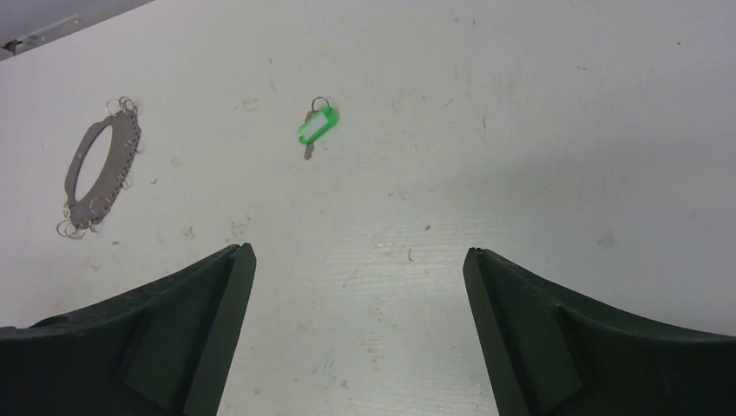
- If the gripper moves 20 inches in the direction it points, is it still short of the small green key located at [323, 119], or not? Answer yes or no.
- no
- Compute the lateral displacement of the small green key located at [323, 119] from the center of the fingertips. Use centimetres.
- Something like 3.9 centimetres to the left.
